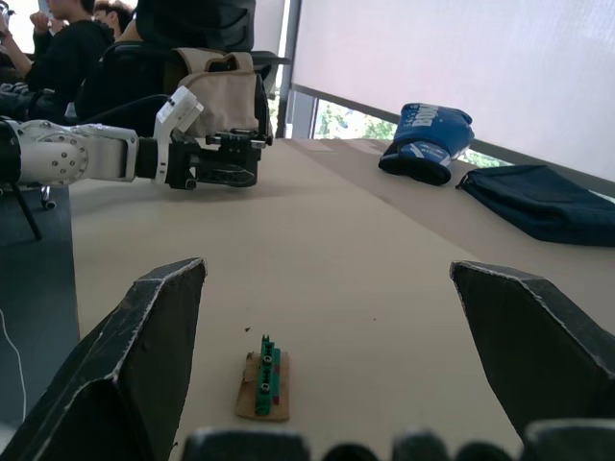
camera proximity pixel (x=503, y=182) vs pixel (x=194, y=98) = pixel (x=194, y=98)
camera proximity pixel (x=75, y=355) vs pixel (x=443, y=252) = pixel (x=75, y=355)
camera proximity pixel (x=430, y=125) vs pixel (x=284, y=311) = pixel (x=284, y=311)
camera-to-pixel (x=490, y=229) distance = 526 mm
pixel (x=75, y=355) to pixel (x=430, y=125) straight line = 799 mm
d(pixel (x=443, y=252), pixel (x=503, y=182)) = 307 mm
